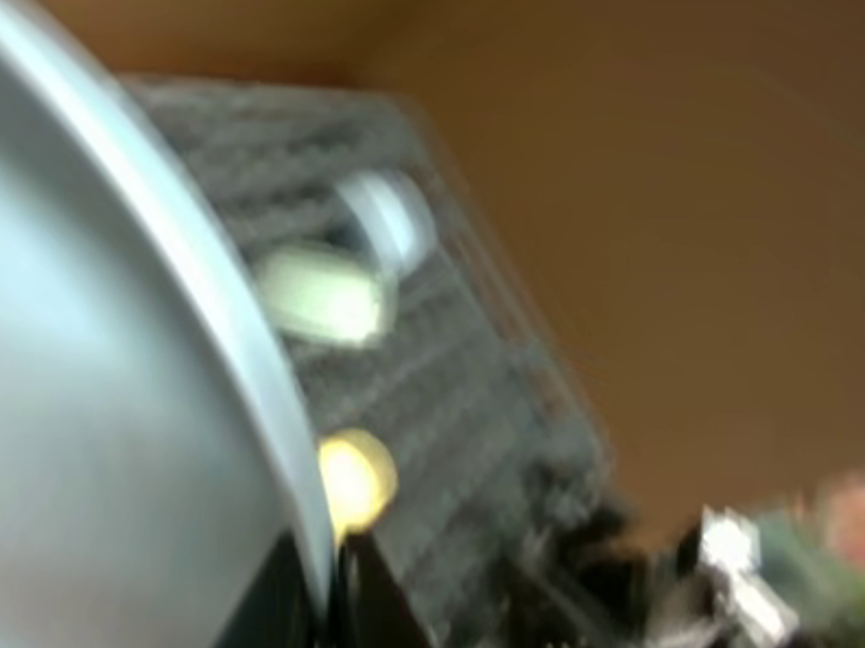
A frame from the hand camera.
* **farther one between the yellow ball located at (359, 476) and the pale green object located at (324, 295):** The pale green object
